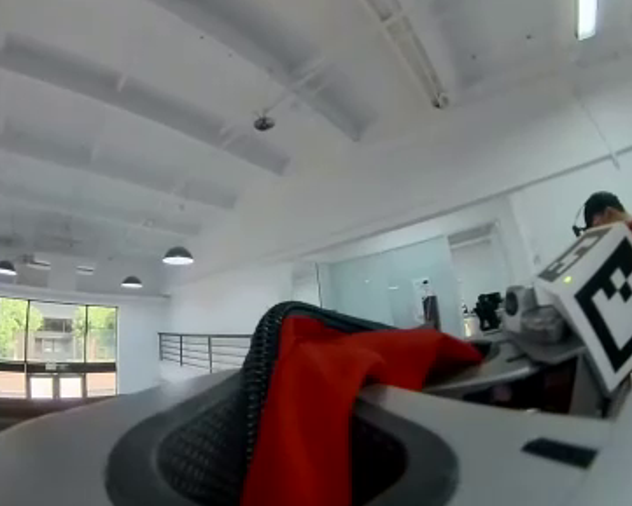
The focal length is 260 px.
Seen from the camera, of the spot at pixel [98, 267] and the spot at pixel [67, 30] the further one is the spot at pixel [98, 267].
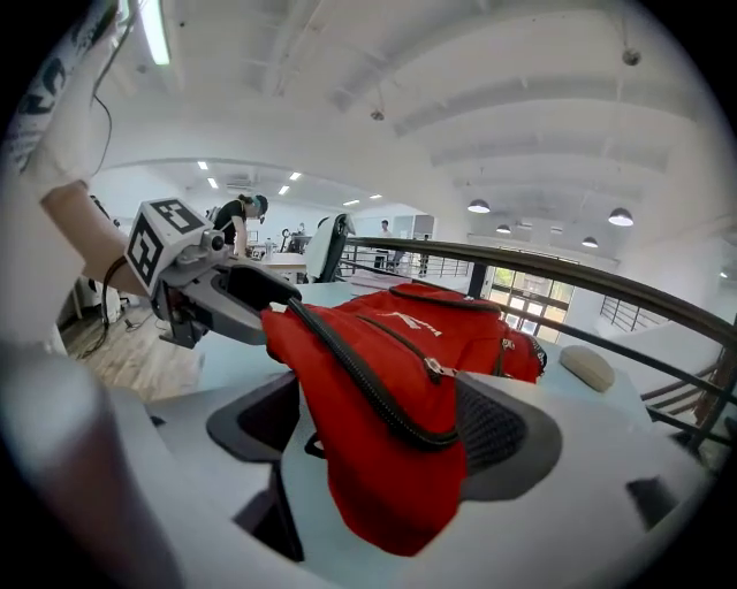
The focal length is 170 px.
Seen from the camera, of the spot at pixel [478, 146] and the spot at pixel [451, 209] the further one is the spot at pixel [451, 209].
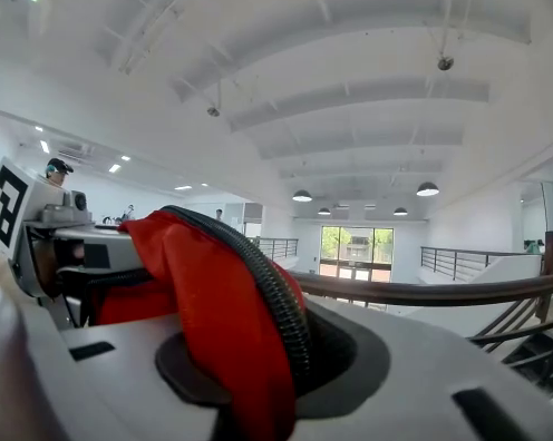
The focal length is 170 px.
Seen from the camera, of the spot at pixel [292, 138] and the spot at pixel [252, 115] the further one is the spot at pixel [292, 138].
